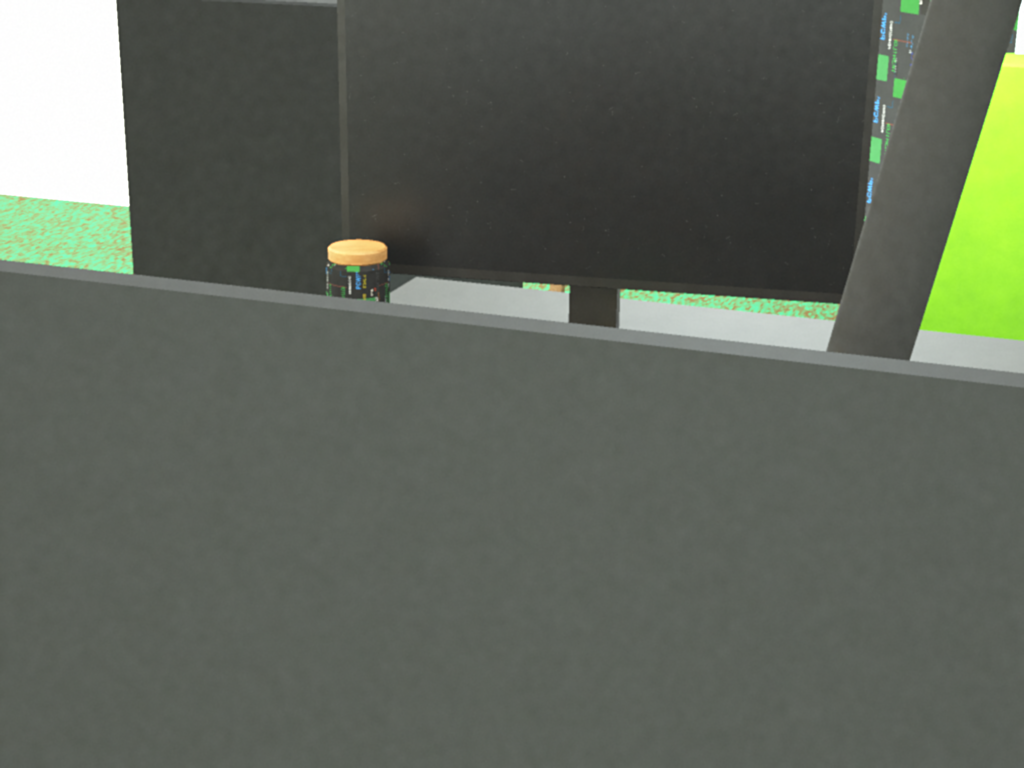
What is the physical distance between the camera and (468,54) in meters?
1.763

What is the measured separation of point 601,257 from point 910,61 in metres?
4.744

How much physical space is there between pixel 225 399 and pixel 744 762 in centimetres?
31.1

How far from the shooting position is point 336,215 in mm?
2370

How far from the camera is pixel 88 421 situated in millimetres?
845

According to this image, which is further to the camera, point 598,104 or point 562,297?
point 562,297

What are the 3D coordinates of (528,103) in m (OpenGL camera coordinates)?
(0.018, 0.307, -1.765)

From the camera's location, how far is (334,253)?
69.41 inches

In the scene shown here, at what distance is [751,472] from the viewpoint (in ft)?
2.389

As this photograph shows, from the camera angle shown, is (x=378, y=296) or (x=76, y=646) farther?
(x=378, y=296)

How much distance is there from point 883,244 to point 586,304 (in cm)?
63.2

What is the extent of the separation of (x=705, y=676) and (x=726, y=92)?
3.474 feet

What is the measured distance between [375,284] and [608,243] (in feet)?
0.862

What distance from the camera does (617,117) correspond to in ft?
5.740

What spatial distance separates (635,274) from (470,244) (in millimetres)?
191

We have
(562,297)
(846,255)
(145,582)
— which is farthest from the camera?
(562,297)

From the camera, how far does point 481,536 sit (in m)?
0.786

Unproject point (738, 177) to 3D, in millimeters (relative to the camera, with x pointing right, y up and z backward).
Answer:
(244, 223, -1742)

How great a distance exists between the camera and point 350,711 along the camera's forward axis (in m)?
0.844

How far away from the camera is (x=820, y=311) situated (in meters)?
5.344

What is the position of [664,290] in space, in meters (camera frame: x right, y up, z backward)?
(0.170, 0.104, -1.799)

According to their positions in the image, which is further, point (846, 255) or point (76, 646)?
point (846, 255)

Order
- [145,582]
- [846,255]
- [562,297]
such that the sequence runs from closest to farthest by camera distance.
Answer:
[145,582], [846,255], [562,297]
